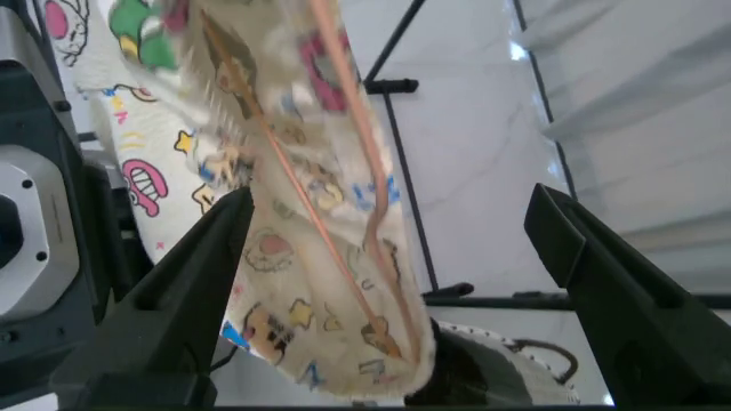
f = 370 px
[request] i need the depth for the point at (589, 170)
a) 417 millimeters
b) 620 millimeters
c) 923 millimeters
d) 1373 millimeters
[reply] d
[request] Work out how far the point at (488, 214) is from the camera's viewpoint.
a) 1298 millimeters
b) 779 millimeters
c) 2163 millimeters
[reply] a
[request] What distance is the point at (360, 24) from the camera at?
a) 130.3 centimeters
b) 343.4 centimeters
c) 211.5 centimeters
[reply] a
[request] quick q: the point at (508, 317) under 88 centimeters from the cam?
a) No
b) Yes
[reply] a
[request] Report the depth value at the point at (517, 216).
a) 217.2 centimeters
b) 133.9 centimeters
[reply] b
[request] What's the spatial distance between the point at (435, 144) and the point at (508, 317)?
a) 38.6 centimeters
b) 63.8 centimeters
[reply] b
